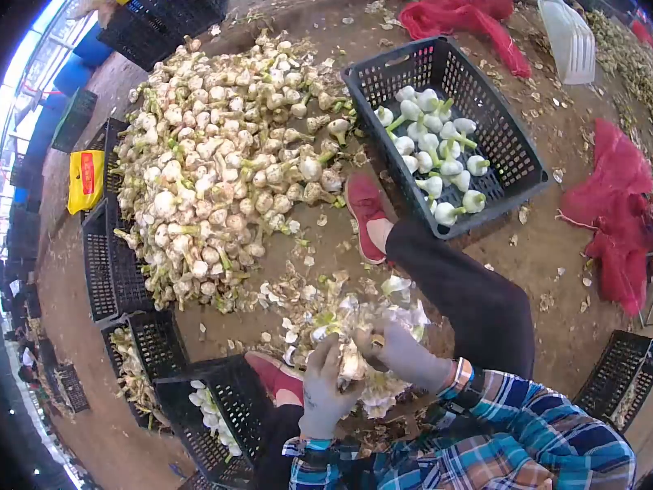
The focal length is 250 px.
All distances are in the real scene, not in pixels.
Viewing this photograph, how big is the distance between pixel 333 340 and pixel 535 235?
67.2 centimetres

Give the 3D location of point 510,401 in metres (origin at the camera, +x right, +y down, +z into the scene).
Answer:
(0.257, 0.222, 0.230)

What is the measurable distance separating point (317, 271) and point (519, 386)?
0.57 metres

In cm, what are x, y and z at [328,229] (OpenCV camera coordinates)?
(0.6, -4.1, 68.9)

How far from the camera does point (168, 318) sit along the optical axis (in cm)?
81.5

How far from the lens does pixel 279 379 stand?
64.1cm

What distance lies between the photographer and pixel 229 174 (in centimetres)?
61.0

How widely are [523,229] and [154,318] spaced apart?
1281mm

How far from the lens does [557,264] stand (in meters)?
0.53

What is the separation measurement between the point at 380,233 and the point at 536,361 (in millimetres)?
648

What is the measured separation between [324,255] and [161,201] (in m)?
0.46

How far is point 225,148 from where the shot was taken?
60.1 cm

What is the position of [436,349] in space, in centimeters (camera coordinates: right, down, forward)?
(30.5, 29.2, 61.1)

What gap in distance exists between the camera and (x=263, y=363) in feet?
2.12

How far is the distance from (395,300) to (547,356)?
56.1 centimetres

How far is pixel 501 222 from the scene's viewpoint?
1.901 feet

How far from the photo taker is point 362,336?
0.32 metres

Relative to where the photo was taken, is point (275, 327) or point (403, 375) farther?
point (275, 327)

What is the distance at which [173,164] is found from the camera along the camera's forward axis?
20.93 inches
